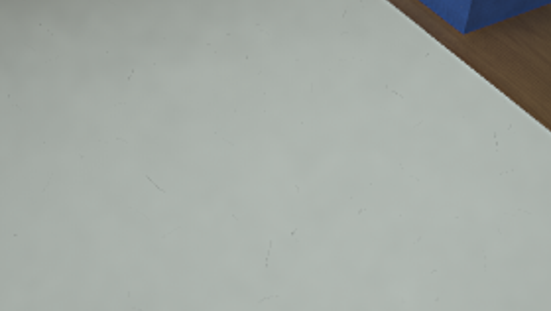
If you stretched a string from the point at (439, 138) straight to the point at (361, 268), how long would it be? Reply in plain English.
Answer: Approximately 10.5 cm.
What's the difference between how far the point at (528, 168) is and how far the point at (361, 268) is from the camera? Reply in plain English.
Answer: That's about 5.0 cm.
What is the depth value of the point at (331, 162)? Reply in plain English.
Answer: Approximately 38.0 cm.
